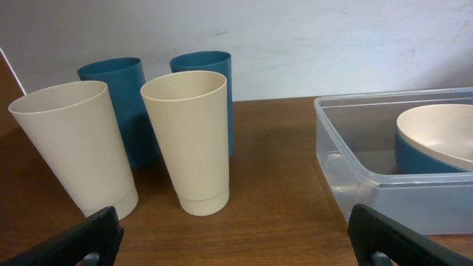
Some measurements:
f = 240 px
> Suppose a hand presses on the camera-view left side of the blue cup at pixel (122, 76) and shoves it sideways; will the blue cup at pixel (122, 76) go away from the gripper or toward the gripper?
toward the gripper
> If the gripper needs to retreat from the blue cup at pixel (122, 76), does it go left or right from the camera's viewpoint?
right
